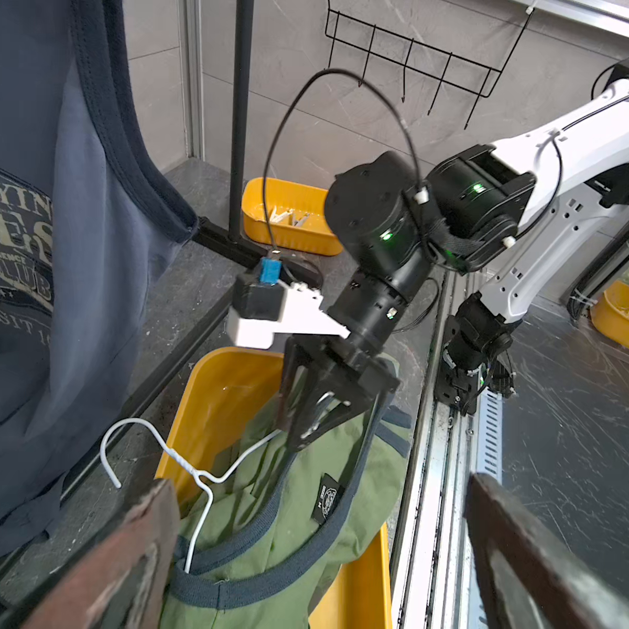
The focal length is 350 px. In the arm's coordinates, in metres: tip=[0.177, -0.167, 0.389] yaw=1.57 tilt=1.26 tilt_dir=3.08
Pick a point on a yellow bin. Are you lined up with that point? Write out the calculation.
Yellow bin: pixel (235, 376)
Where the gripper would land if lowered straight down: (265, 616)
Error right in the picture ≈ -0.065 m
Error up in the picture ≈ 0.258 m
Picture right, in the arm's axes = (cos(yaw), sin(yaw)) = (cos(1.57), sin(1.57)) = (0.001, 1.000)
Picture up, in the arm's axes = (-sin(yaw), cos(yaw)) = (-1.000, 0.001)
Move = error right * picture right + error up * picture up = -0.065 * (0.001, 1.000) + 0.258 * (-1.000, 0.001) = (-0.258, -0.065) m
Goal = tip + move = (0.177, -0.167) + (-0.258, -0.065) = (-0.081, -0.232) m
Length of the move = sqrt((-0.258)^2 + (-0.065)^2) = 0.266 m
Lined up (within 0.02 m)? 0.266 >= 0.02, so no
